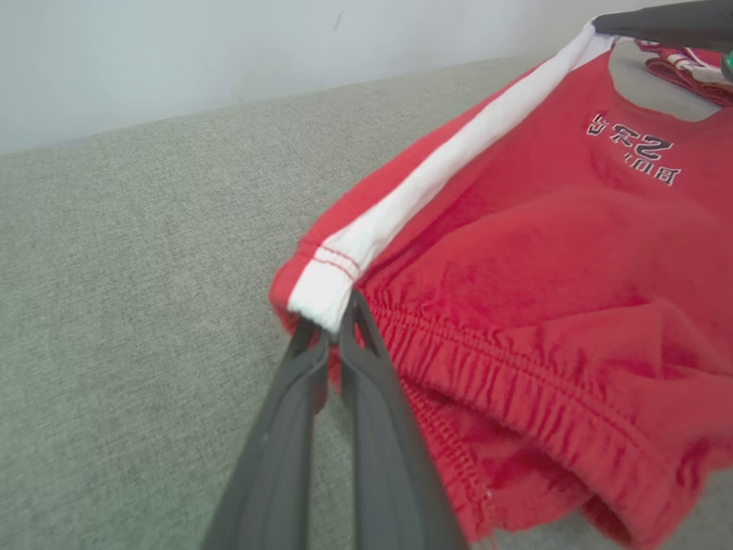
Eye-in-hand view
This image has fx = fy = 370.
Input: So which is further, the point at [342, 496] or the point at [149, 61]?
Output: The point at [149, 61].
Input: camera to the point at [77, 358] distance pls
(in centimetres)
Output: 12.2 cm.
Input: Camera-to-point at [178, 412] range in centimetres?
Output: 11.7 cm.
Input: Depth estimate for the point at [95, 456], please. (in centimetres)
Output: 10.4 cm.
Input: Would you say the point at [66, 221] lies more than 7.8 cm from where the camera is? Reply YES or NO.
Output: YES.
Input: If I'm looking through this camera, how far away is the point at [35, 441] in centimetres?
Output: 10.3 cm.
